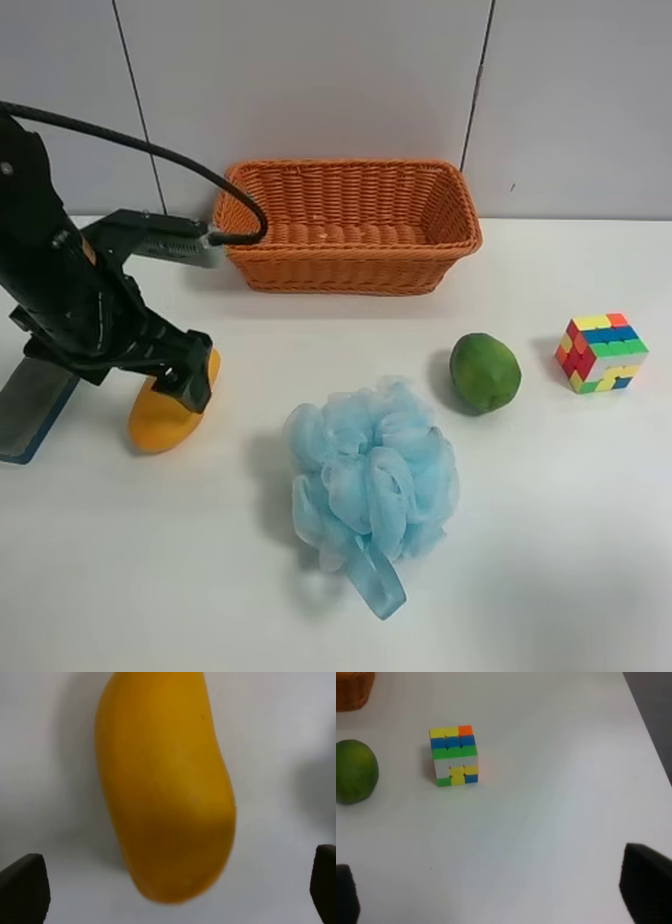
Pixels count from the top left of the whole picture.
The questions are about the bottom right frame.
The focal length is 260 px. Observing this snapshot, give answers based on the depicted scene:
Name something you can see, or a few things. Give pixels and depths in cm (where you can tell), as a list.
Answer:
- green fruit (353, 772): 26.6 cm
- basket (352, 689)
- cube (453, 754): 28.3 cm

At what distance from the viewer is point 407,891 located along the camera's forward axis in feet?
0.852

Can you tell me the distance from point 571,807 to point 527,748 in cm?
10.1

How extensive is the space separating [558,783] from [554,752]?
0.050 meters

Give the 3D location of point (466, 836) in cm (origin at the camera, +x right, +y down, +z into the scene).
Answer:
(-4.2, 5.6, 29.1)

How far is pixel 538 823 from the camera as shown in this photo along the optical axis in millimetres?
307

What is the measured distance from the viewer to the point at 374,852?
0.896ft

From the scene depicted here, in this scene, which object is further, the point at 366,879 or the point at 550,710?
the point at 550,710

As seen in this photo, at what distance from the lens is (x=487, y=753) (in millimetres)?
346

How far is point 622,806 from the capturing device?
0.330 meters

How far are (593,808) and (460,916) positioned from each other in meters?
0.196

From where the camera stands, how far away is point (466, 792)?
316 mm

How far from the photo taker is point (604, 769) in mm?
354

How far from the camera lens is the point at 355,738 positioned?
1.100 feet

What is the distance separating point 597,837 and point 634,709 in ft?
0.788

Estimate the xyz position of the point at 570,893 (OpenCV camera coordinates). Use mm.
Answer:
(70, 113, 275)

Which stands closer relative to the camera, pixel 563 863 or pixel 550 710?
pixel 563 863
